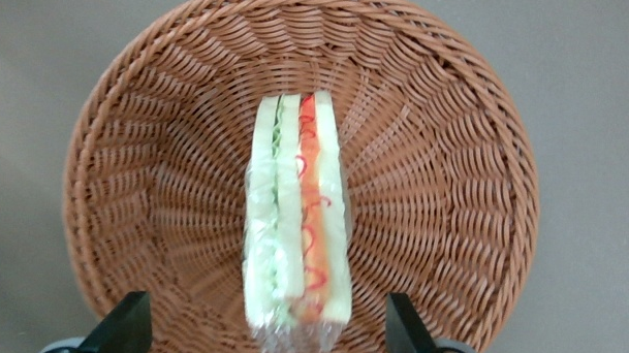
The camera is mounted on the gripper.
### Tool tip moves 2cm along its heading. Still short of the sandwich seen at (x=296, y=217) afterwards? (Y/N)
Y

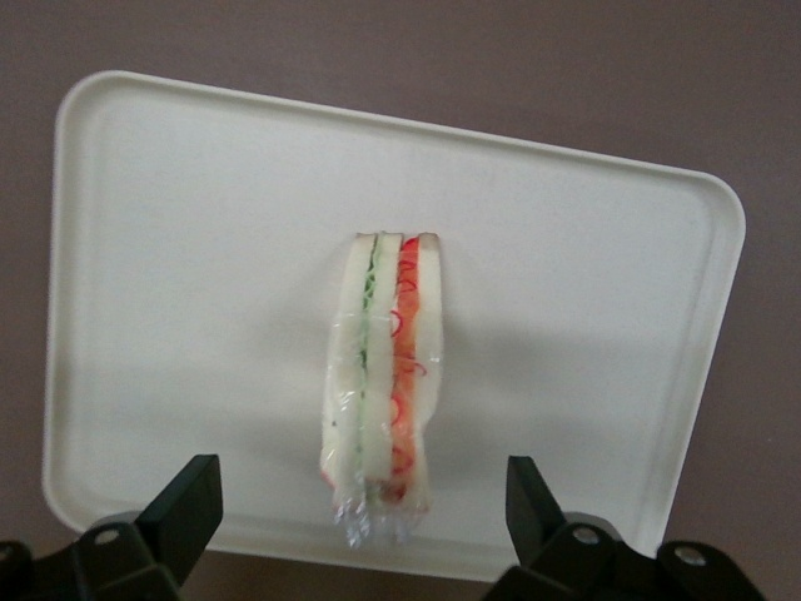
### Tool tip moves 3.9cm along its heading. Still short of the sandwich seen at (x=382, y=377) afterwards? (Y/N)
Y

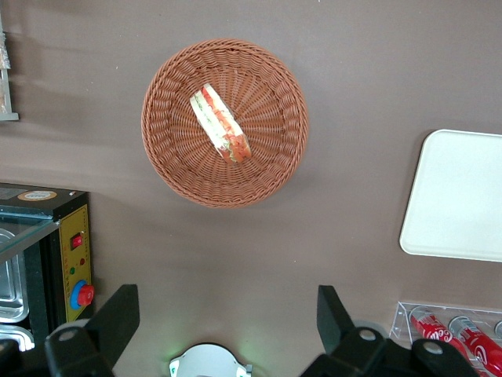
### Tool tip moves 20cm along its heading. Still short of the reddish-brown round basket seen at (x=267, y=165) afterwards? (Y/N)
Y

